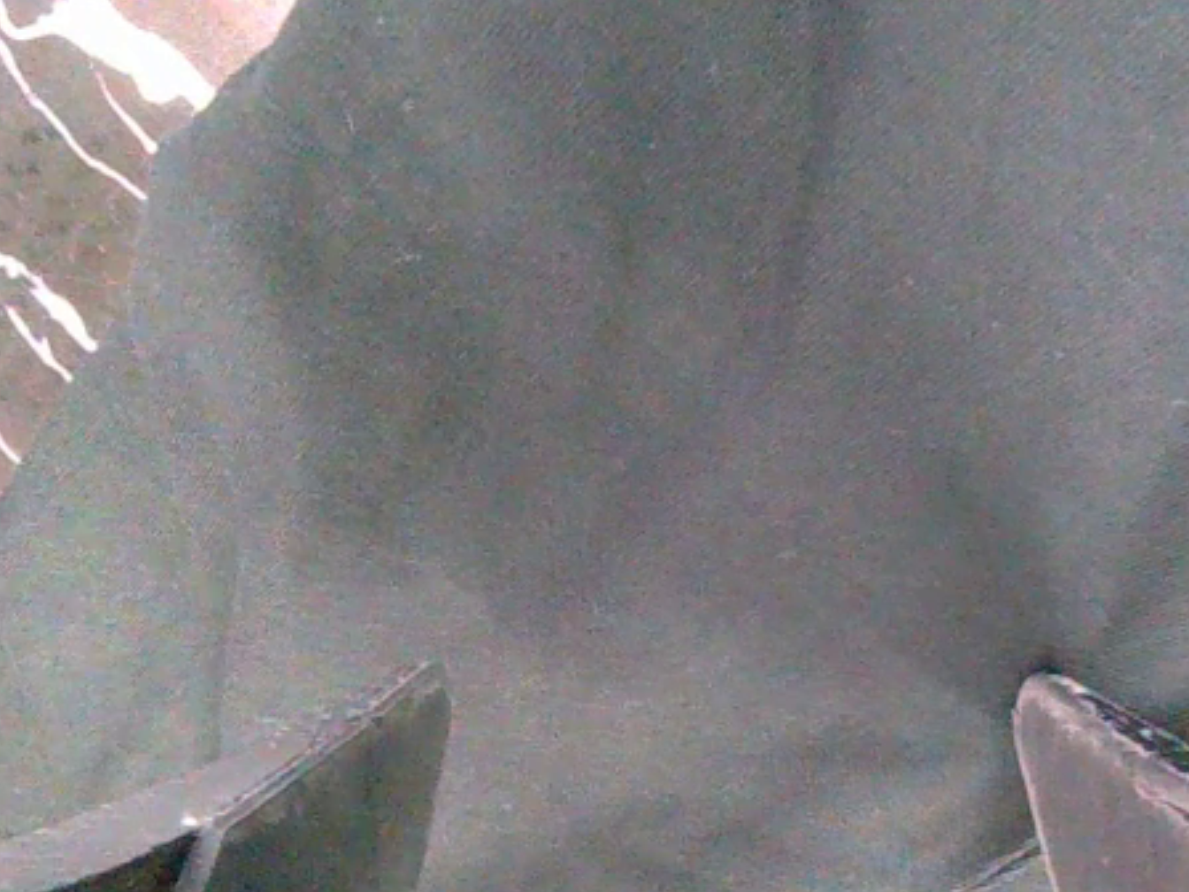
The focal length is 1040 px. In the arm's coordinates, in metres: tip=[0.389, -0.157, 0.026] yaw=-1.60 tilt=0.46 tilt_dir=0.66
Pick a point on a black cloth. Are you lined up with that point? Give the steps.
Black cloth: pixel (763, 341)
Going straight down, the gripper lands at: (750, 674)
Gap right in the picture: about 0.001 m
Gap up in the picture: about 0.050 m
Picture right, in the arm's axes = (cos(yaw), sin(yaw)) = (cos(-1.60), sin(-1.60)) = (-0.029, -1.000)
Picture up, in the arm's axes = (-sin(yaw), cos(yaw)) = (1.000, -0.029)
Move = gap right * picture right + gap up * picture up = 0.001 * (-0.029, -1.000) + 0.050 * (1.000, -0.029) = (0.050, -0.002) m
Goal = tip + move = (0.389, -0.157) + (0.050, -0.002) = (0.439, -0.159) m
Distance to move = sqrt(0.050^2 + (-0.002)^2) = 0.050 m
Lined up (within 0.02 m)? 0.050 >= 0.02, so no
